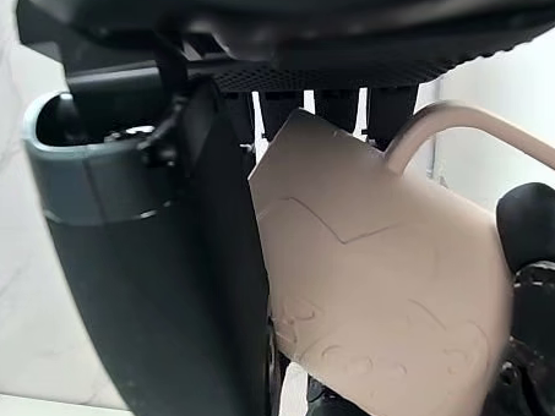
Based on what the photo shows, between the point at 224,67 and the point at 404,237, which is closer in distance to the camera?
the point at 224,67

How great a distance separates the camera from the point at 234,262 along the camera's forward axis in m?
0.074

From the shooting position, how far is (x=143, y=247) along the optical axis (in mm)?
63

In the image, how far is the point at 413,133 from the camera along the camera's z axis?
10.1cm

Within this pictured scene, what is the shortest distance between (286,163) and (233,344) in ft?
0.165

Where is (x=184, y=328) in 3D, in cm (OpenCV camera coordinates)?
(-1.8, 2.3, 7.3)

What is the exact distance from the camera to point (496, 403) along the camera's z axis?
0.088 metres

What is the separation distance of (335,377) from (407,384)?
0.76 inches

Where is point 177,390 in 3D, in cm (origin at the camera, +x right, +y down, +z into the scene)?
(-2.1, 3.8, 8.1)

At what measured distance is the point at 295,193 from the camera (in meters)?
0.104

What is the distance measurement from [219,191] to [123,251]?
0.018 metres

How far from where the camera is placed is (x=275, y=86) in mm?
81

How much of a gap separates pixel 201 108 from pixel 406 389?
0.289 feet

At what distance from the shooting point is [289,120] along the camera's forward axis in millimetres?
111

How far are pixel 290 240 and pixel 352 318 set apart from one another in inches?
1.02

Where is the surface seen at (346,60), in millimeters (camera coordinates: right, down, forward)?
(12, -26, 64)

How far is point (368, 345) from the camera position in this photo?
0.098m

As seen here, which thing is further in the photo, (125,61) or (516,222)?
(516,222)

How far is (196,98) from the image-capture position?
6.0 cm

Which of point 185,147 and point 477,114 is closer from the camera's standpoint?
point 185,147
